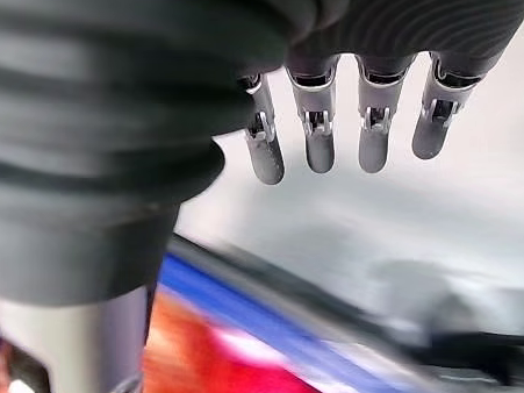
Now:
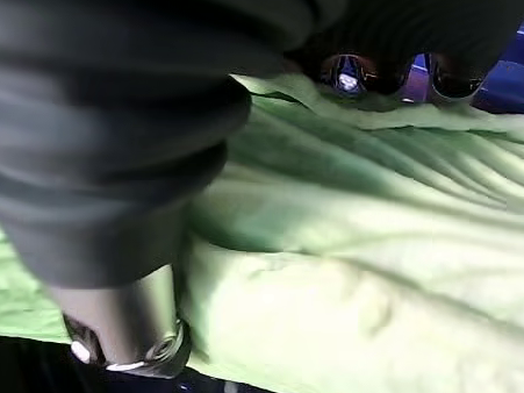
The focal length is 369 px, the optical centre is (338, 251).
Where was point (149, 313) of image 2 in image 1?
on the gripper
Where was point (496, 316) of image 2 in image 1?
out of view
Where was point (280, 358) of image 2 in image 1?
out of view
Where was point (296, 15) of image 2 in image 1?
on the gripper
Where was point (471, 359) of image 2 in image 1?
out of view
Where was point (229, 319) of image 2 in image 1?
out of view
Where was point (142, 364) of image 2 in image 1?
on the gripper
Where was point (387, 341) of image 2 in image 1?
out of view
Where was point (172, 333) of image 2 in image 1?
on the gripper
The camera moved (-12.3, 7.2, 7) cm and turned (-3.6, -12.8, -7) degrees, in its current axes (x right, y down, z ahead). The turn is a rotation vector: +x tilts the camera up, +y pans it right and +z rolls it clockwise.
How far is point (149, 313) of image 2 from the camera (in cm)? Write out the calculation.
In image 1: it moves with the camera, so can't triangulate
Depth ~ 7.4 cm
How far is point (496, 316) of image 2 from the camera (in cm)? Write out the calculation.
In image 1: out of view, so can't triangulate
Depth ~ 8.6 cm
